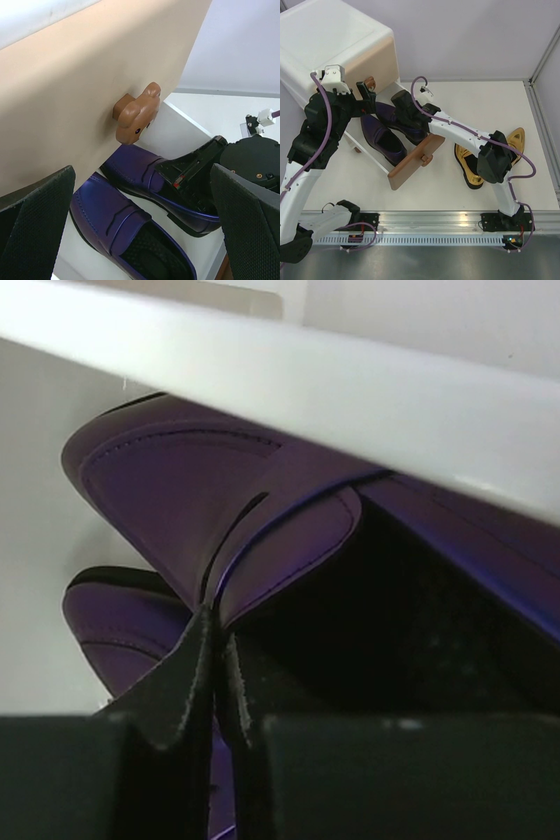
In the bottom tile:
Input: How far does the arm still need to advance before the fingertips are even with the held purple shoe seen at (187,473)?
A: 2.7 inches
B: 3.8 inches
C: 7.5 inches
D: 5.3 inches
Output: A
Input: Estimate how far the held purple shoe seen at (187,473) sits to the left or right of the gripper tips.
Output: left by 0.5 inches
